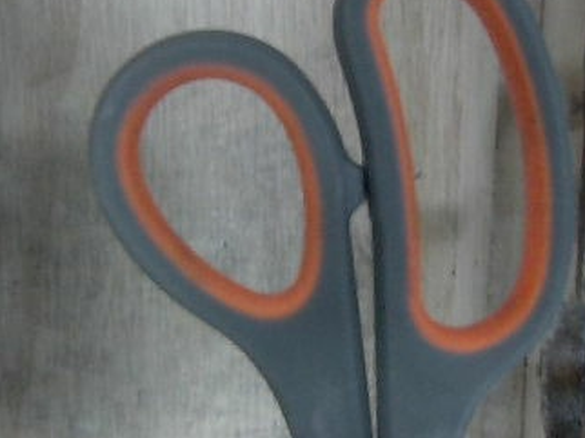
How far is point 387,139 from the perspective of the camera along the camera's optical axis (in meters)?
0.14

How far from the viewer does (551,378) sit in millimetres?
187

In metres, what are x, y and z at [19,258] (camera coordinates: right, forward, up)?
(-0.074, 0.231, -0.011)

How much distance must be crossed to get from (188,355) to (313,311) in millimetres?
102

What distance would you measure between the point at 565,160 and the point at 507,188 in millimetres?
54

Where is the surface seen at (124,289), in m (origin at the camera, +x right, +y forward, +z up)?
(-0.046, 0.233, -0.019)

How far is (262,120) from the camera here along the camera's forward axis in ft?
0.75

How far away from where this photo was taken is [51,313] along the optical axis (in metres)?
0.23

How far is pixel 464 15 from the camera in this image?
0.23 m

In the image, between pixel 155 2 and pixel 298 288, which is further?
pixel 155 2

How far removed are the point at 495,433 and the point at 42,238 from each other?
129mm

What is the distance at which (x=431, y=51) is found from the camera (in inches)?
8.94

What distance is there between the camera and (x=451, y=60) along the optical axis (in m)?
0.23

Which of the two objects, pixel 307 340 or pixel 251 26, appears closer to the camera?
pixel 307 340

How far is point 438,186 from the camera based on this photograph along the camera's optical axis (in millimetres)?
231

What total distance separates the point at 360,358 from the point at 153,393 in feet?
0.35

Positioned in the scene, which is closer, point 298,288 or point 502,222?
point 298,288

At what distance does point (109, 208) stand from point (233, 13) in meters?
0.10

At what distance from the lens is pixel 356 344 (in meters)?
0.14

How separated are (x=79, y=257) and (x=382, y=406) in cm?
11.6

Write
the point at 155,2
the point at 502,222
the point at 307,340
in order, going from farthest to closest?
the point at 155,2 → the point at 502,222 → the point at 307,340

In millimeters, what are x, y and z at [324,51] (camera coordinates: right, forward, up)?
(9, 226, 45)

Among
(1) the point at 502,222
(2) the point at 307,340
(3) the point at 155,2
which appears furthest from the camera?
(3) the point at 155,2
